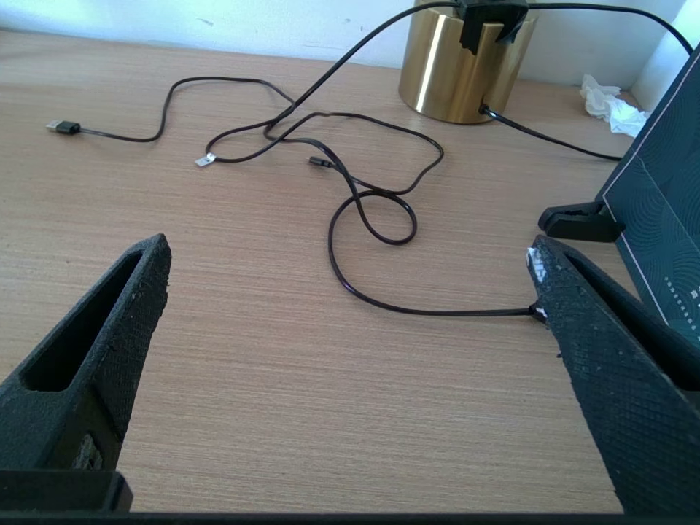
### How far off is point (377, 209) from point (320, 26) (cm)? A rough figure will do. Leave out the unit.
28

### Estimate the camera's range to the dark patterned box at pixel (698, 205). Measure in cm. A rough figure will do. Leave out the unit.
34

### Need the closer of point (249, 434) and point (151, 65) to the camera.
point (249, 434)

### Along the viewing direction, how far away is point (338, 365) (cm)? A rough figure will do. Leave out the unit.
31

